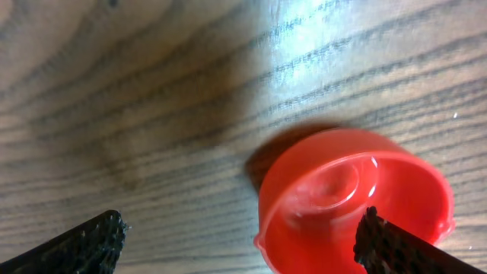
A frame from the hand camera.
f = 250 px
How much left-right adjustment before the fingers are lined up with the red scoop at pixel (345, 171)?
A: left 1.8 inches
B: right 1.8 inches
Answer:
B
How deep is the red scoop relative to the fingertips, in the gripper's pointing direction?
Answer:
0.8 inches.
